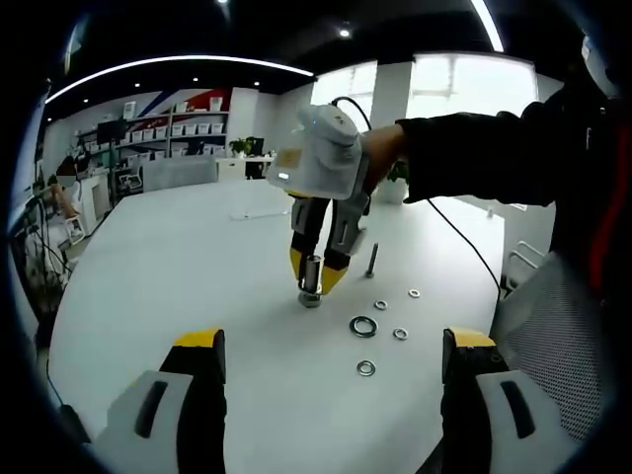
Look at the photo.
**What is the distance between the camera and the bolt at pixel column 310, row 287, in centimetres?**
Roughly 25.3 cm

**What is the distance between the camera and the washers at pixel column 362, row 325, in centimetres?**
Roughly 24.0 cm

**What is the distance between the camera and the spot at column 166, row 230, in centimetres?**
Roughly 38.9 cm

